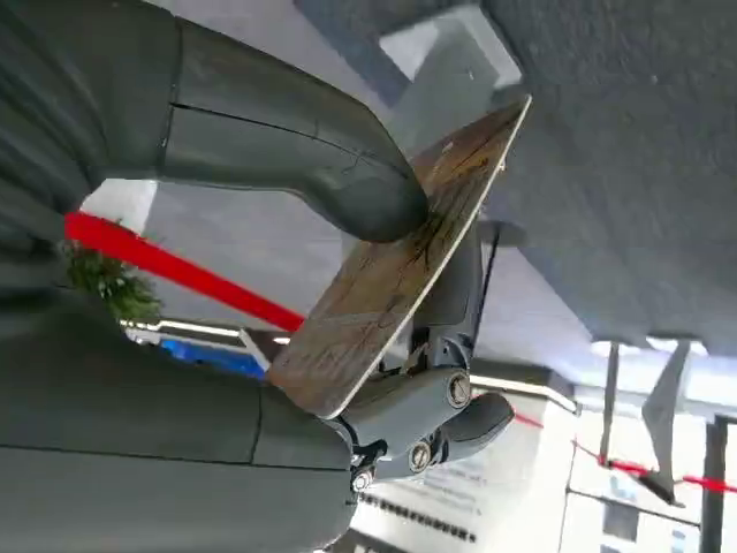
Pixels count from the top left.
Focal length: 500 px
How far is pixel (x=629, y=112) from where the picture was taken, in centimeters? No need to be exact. 149
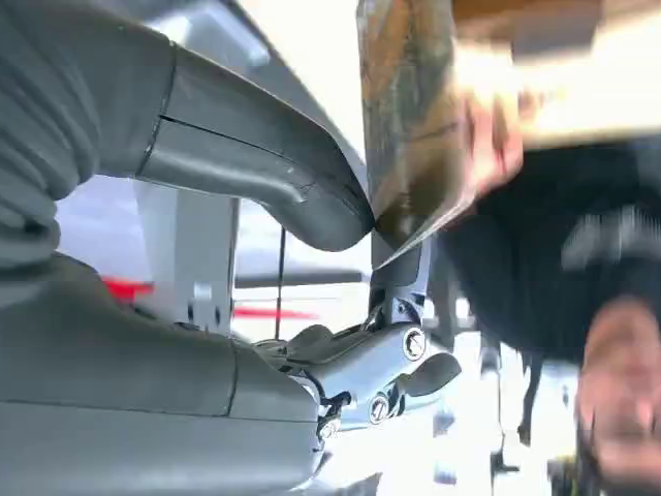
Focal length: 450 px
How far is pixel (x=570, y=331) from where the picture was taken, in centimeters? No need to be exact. 75
